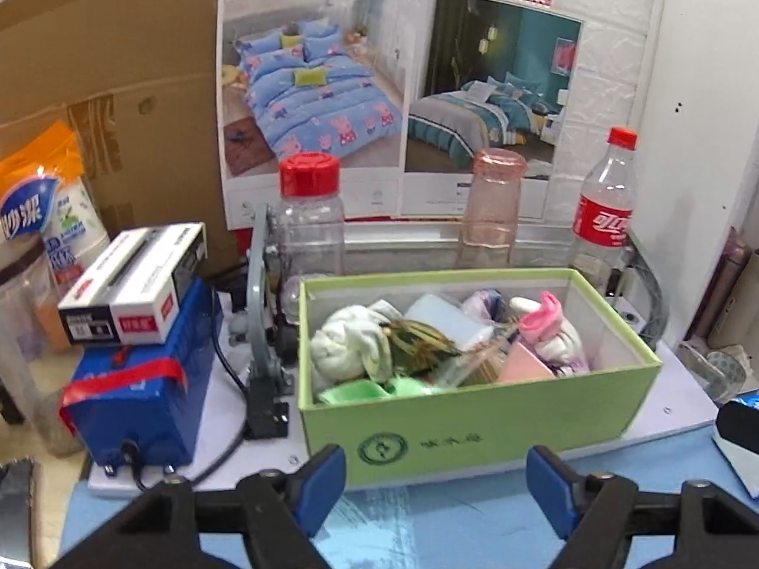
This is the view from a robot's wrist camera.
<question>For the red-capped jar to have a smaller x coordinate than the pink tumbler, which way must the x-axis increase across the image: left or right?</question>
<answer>right</answer>
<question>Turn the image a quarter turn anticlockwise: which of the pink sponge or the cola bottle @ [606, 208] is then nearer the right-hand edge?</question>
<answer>the pink sponge</answer>
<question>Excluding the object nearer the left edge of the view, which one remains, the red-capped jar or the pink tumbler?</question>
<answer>the pink tumbler</answer>
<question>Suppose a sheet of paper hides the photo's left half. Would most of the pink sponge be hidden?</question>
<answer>no</answer>
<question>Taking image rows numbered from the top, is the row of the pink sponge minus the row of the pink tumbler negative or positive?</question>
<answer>positive</answer>
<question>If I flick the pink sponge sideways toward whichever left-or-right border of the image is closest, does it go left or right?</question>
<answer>right</answer>
